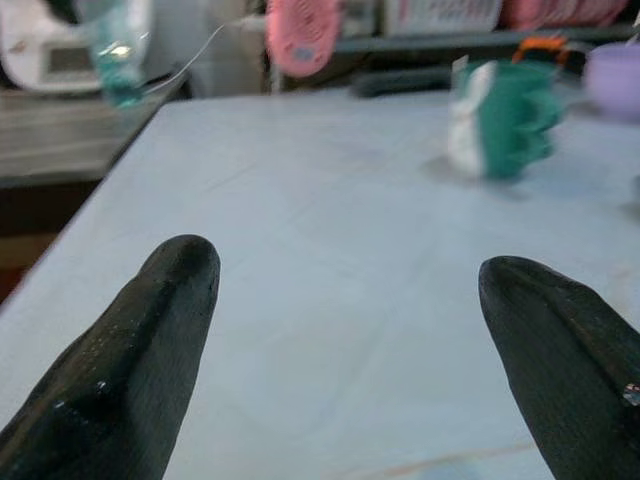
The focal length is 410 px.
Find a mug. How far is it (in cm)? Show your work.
Pixel: (504, 119)
Endpoints: (451, 116), (554, 124)
Span in pixels = sqrt((554 - 451)^2 + (124 - 116)^2) = 103 px
Actual span ≈ 8.4 cm
Distance = focal length * actual span / span in pixels = 410 * 8.4 / 103 = 33.4 cm
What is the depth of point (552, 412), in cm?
7.2
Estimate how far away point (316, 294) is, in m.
0.240
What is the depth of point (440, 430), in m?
0.163
